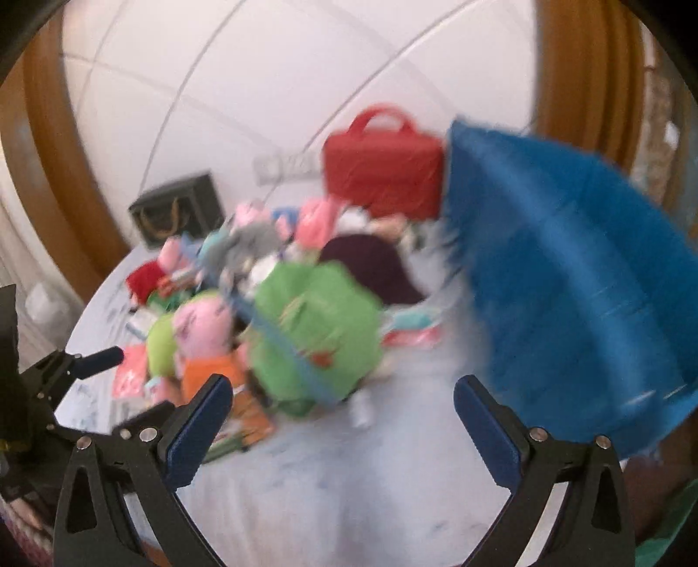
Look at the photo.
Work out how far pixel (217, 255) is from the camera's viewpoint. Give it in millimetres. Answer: 422
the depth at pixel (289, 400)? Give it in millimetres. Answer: 313
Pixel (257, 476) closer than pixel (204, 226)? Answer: Yes.
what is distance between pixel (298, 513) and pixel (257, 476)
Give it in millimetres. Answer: 79
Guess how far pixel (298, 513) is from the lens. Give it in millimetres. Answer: 267
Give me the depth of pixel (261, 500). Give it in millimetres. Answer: 279
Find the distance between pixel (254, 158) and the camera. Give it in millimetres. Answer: 661
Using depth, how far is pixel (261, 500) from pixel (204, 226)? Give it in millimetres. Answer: 683
